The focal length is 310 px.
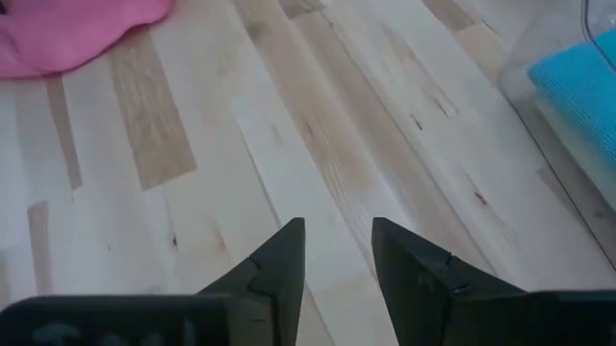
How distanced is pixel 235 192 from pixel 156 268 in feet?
0.26

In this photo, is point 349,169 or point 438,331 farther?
point 349,169

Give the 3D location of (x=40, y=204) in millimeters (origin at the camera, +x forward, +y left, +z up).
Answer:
(243, 212, -24)

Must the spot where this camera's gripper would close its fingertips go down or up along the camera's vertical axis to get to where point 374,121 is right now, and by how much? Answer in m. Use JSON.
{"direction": "up", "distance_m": 0.063}

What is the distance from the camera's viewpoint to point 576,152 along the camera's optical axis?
0.769ft

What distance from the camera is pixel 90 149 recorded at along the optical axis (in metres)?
0.26

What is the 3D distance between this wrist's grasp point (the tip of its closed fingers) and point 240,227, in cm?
14.3

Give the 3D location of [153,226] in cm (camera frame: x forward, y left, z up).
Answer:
(23.6, 11.9, -4.0)

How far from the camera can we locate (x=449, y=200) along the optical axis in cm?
24.1

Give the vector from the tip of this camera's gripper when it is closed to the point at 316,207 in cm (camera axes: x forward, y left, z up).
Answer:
(13.1, 0.6, -0.7)

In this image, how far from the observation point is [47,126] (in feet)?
0.88

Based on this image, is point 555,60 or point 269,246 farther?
point 555,60

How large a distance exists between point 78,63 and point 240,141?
180mm

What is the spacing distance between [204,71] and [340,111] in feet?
0.43

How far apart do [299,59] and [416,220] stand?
17.8cm

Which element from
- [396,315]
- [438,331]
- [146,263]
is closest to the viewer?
[438,331]

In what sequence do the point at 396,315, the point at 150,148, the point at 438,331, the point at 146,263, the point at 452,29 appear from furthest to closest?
the point at 452,29, the point at 150,148, the point at 146,263, the point at 396,315, the point at 438,331

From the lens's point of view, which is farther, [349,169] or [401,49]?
[401,49]

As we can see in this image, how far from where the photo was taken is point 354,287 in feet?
0.72

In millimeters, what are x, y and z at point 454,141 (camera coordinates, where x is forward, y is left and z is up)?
(259, -120, 27)

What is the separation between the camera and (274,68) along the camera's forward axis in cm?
28.8

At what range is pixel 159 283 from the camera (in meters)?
0.22

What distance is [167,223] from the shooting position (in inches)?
9.32

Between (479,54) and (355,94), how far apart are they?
0.13 meters

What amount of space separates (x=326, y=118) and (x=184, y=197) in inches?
5.22

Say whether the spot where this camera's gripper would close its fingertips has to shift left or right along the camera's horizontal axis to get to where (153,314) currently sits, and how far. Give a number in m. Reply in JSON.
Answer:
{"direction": "left", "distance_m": 0.028}

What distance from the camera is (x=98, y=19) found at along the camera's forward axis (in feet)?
1.00
